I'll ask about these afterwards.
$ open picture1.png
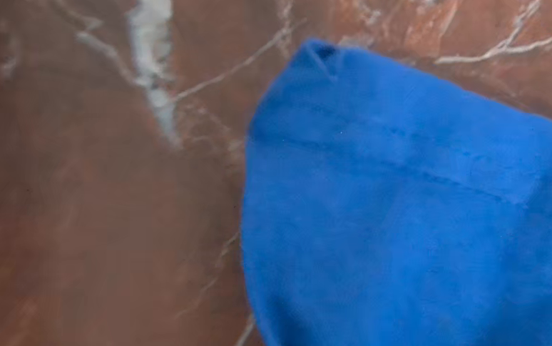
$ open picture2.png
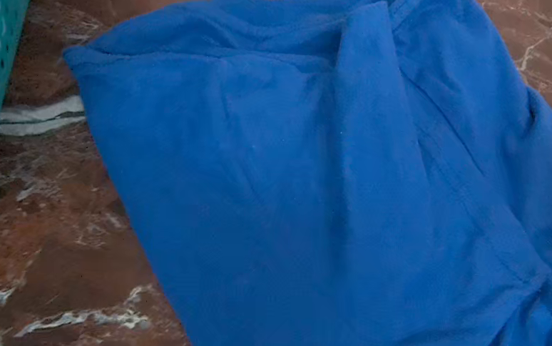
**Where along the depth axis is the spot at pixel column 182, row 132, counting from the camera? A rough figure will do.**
0.27 m

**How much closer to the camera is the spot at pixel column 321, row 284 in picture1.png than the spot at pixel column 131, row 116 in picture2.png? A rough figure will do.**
0.18 m

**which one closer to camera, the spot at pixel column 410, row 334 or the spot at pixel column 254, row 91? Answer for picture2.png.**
The spot at pixel column 410, row 334

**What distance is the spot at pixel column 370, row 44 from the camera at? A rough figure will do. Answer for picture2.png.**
0.28 m

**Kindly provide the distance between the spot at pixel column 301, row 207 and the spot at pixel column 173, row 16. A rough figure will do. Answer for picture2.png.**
0.13 m

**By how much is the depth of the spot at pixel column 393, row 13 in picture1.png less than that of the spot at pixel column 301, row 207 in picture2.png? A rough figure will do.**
0.15 m

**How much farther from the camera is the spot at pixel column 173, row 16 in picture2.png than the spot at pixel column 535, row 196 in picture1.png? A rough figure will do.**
0.21 m

